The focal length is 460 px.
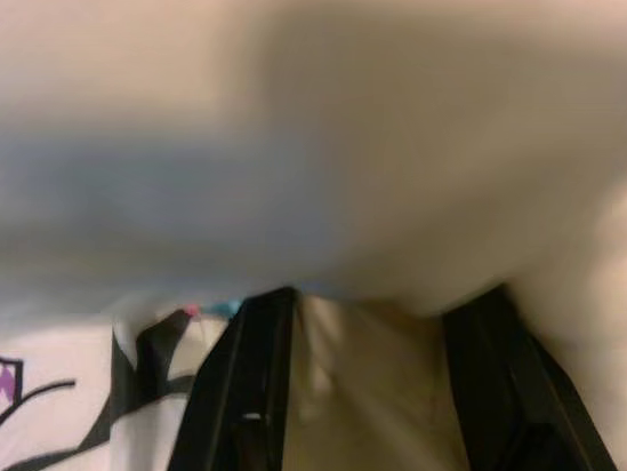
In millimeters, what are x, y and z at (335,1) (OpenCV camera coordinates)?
(5, -50, 98)

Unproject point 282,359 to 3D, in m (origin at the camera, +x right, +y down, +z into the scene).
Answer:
(-0.005, 0.020, 0.078)

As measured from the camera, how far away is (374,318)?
9.5 cm

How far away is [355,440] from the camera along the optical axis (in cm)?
9.3

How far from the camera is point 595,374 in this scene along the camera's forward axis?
0.262 feet

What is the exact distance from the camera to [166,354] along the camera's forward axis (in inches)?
4.16

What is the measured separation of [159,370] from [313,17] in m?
0.086

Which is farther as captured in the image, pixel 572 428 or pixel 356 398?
pixel 356 398

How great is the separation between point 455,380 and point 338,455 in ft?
0.090

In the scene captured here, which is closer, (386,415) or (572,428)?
(572,428)

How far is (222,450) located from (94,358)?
0.194 feet

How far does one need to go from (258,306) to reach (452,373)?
0.038m

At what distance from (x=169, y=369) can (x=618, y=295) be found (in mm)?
89

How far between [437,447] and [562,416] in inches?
1.13

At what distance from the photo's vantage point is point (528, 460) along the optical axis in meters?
0.069

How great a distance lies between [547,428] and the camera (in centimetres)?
6.6

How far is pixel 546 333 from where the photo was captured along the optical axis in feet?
0.270

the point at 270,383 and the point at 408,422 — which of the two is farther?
the point at 408,422

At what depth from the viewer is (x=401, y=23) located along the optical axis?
9.5 cm

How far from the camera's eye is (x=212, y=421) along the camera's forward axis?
0.221 ft

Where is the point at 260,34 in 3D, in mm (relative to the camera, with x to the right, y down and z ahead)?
(-12, -44, 101)
